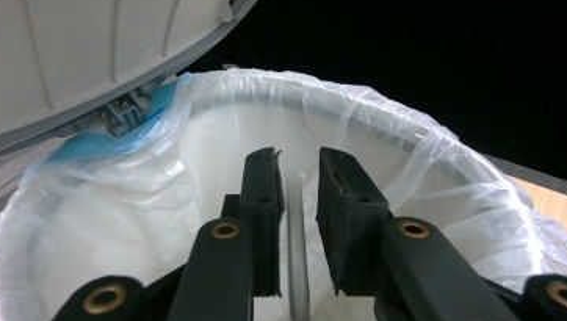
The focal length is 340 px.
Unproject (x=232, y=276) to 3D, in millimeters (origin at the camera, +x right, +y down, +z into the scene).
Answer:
(-9, 20, 58)

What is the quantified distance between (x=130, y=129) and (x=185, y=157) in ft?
0.128

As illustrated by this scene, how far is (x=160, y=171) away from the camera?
0.674 ft

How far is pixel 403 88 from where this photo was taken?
636 millimetres

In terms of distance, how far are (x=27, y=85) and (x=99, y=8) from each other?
0.043 m

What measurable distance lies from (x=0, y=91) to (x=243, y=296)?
130 mm

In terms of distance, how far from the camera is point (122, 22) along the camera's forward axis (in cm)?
14.2

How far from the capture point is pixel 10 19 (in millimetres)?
101

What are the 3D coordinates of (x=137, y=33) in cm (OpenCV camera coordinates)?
(-6.9, -6.0, 15.7)

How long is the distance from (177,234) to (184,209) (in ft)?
0.065

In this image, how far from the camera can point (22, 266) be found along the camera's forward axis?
0.442 feet

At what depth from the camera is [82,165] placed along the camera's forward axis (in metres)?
0.171

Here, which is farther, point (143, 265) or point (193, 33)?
point (143, 265)

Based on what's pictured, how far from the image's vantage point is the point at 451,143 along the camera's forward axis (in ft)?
0.561

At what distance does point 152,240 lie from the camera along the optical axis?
227mm

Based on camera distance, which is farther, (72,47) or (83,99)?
(83,99)

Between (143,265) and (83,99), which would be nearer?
(83,99)
